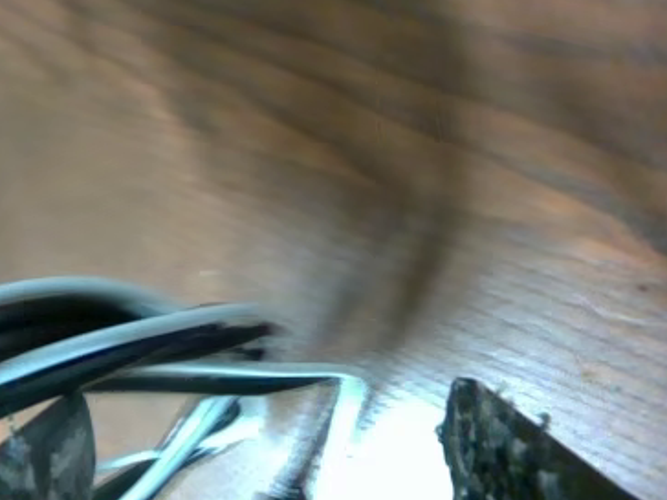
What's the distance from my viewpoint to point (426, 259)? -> The depth is 194mm.
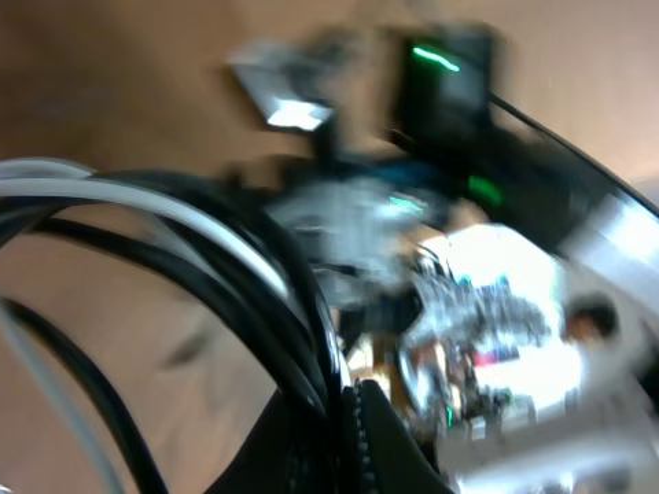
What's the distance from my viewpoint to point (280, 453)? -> The depth is 65mm.
